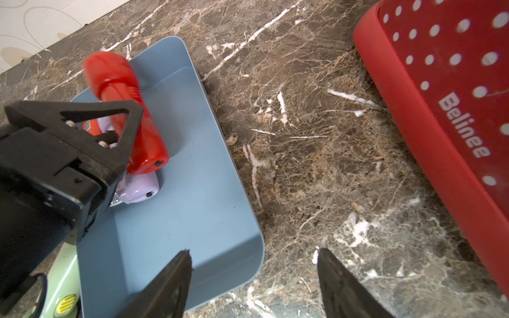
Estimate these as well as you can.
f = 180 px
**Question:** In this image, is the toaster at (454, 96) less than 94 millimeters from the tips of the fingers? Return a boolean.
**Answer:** False

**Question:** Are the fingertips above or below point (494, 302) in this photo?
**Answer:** Above

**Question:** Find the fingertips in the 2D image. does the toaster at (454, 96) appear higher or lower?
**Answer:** Higher

